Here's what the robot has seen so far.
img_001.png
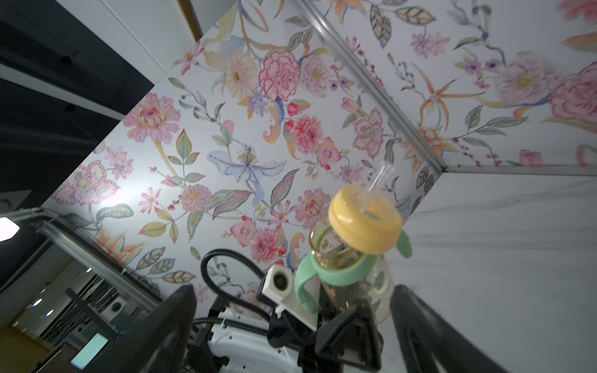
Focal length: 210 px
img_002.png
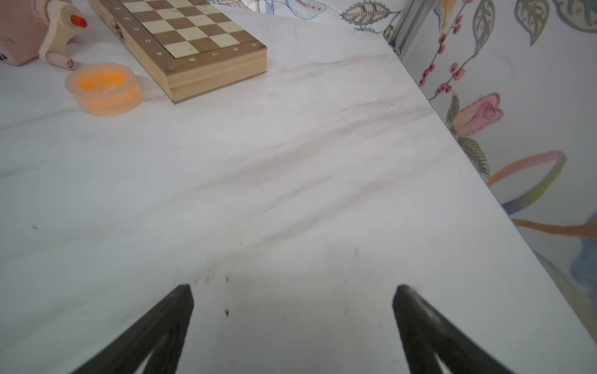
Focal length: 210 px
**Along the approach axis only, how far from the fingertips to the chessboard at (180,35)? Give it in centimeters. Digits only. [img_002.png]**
22.9

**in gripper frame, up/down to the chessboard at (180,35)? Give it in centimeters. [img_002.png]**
up: 12.0

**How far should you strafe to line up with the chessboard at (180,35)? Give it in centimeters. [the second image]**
left: 13.4

